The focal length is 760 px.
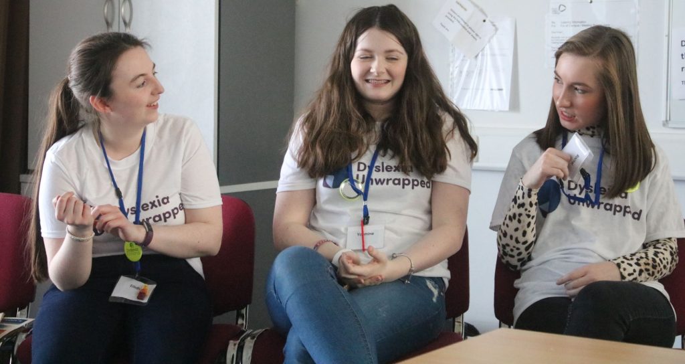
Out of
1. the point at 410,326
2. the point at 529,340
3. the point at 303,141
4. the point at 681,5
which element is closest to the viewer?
the point at 529,340

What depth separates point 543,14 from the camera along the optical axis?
2.96 meters

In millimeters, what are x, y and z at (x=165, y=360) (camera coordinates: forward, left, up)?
(1794, 417, -421)

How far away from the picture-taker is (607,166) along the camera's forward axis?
6.82 ft

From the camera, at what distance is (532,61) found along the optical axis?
3004 millimetres

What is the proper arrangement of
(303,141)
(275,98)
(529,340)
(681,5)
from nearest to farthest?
(529,340)
(303,141)
(681,5)
(275,98)

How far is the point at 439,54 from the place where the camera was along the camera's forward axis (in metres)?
3.17

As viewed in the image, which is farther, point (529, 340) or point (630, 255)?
point (630, 255)

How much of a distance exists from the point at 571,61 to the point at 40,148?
149cm

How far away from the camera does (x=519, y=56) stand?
3029 mm

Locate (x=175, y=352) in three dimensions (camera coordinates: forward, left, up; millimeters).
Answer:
(1823, 400, -408)

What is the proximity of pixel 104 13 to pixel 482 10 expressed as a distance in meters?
1.55

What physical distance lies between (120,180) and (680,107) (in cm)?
198

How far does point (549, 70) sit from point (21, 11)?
7.20 feet

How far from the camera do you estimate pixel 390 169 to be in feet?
7.02

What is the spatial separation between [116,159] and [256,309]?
1.41m

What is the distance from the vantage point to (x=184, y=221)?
2129 mm

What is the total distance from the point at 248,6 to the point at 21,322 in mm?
1567

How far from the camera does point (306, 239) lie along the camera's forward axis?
2094mm

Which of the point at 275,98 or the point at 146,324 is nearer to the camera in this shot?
the point at 146,324

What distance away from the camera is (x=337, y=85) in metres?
2.23

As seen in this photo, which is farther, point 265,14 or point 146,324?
point 265,14

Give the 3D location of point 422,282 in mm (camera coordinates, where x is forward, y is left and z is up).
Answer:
(2029, -213, -267)
